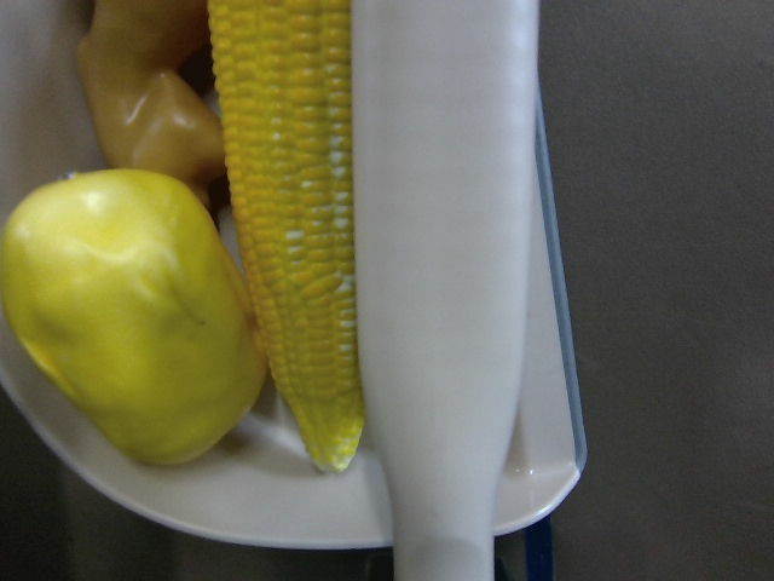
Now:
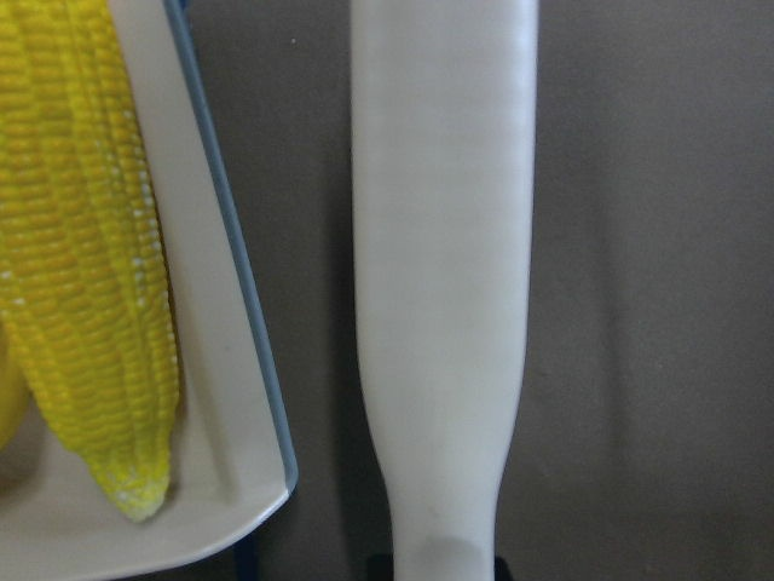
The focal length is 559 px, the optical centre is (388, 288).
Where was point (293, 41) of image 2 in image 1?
out of view
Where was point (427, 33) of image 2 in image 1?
moved
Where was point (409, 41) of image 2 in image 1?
moved
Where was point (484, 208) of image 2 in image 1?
moved
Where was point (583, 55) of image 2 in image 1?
out of view
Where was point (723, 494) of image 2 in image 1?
out of view
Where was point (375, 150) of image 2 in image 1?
moved
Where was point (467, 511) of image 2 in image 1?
moved
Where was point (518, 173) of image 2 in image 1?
moved
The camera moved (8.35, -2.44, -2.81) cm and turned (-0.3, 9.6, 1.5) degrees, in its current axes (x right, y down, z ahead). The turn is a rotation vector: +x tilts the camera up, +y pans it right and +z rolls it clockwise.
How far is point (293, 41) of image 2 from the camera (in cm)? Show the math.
Match in image 1: out of view, so can't triangulate
Depth ≈ 21.9 cm
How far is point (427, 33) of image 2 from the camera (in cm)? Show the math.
Match in image 1: it moved, so can't triangulate
Depth ≈ 10.1 cm
